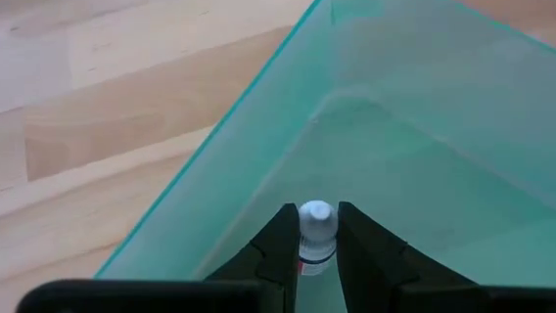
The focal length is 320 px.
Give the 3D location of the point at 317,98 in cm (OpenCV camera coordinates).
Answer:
(2.1, -3.1, 17.3)

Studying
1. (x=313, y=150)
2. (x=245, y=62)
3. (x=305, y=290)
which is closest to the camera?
(x=305, y=290)

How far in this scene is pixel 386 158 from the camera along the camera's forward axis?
0.526 ft

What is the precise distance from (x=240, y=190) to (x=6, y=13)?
19.3 centimetres

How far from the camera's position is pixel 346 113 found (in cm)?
16.9

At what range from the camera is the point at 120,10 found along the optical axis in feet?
0.653

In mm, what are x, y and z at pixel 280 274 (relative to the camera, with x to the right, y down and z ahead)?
(0, 23, 61)

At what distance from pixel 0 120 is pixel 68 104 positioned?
0.039 m

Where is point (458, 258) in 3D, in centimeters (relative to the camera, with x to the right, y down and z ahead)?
(8.3, 4.7, 14.4)

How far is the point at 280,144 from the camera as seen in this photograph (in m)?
0.165

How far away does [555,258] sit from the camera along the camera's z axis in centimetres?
14.2

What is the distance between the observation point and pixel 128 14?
198mm

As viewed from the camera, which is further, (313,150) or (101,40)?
(101,40)

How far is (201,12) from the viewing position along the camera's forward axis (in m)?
0.196

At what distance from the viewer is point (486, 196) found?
15.2 cm

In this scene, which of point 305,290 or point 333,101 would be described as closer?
point 305,290

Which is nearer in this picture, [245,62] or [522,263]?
[522,263]

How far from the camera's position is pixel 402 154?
0.527 ft

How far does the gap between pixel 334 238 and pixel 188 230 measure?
93 millimetres

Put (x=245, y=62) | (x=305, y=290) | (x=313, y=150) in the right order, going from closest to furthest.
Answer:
(x=305, y=290) < (x=313, y=150) < (x=245, y=62)

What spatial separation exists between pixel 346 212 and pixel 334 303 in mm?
69

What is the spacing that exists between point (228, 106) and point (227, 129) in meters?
0.014

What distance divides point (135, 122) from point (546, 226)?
0.213m
